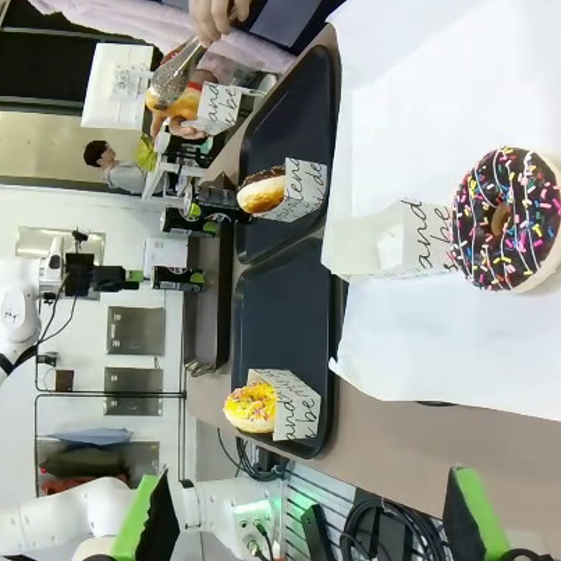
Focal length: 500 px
<question>Width across the yellow donut located at (248, 408), please. I need it in centimeters.</question>
<answer>Approx. 5.7 centimetres</answer>
<question>distance from camera to the chocolate sprinkled donut located at (511, 222)? I need it in centimeters.</question>
<answer>Approx. 28.1 centimetres</answer>
